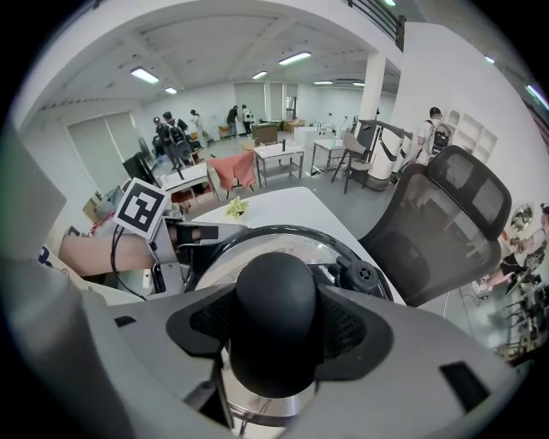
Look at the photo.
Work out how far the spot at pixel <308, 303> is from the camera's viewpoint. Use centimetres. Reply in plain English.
From where the picture was taken, the spot at pixel <308, 303> is about 7.3 centimetres away.

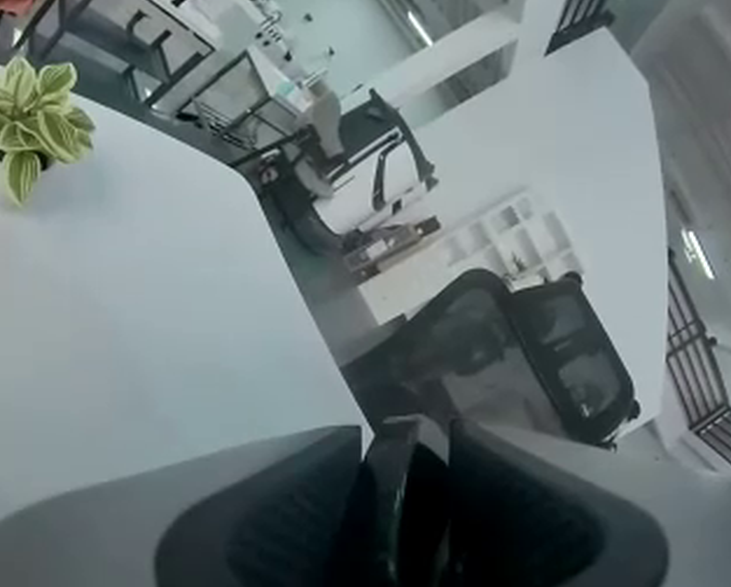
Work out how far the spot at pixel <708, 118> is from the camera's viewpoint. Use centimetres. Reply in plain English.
From where the picture was taken, the spot at pixel <708, 118> is about 394.0 centimetres away.

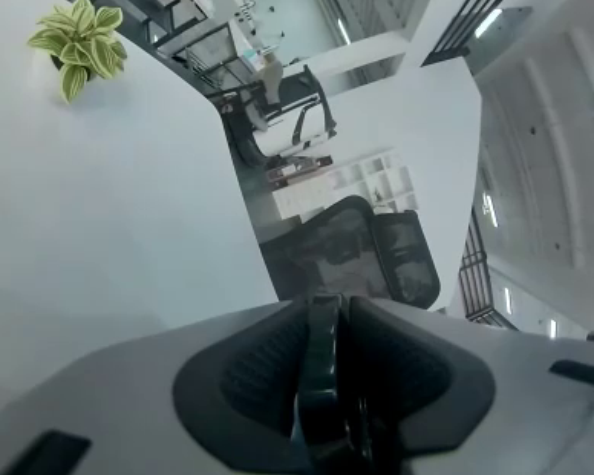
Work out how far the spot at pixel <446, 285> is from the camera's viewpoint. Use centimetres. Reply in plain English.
From where the picture was taken, the spot at pixel <446, 285> is about 354.1 centimetres away.

